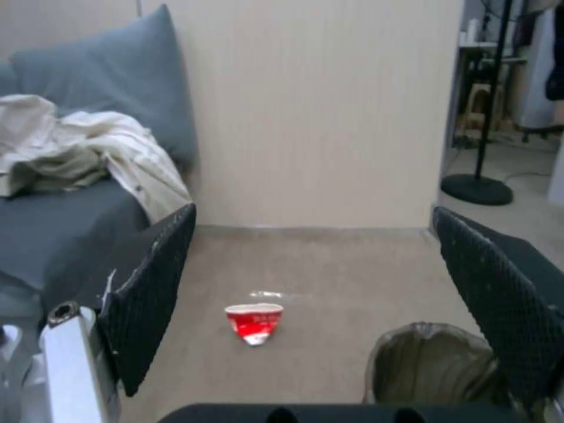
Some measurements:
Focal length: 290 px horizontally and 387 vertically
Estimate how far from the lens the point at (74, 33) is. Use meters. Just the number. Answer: 1.16
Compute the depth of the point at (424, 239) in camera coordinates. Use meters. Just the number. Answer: 1.29
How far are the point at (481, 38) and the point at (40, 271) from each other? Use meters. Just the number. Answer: 3.38
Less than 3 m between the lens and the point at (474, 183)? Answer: yes
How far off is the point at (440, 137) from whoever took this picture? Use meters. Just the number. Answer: 1.25
